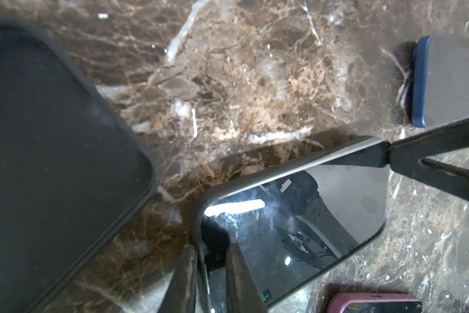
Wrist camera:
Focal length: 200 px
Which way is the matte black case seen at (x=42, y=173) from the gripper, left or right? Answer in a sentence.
Compared with the jaws, the matte black case seen at (x=42, y=173) is off to the left.
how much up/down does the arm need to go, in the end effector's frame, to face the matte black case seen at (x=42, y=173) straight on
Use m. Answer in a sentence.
Relative to where the jaws point in the wrist view, the matte black case seen at (x=42, y=173) is 0.05m up.
